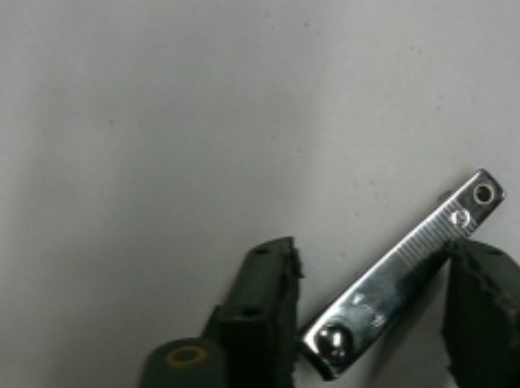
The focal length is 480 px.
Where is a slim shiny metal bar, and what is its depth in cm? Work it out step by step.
Location: (343, 332)
Opposite edges: (312, 360), (498, 187)
Size in the image = sqrt((498 - 312)^2 + (360 - 187)^2) = 254 px
True size ≈ 5.8 cm
Distance from the camera = focal length * true size / size in the image = 480 * 5.8 / 254 = 11.0 cm
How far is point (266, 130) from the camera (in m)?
0.113
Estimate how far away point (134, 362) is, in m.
0.110
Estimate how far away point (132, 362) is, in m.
0.110
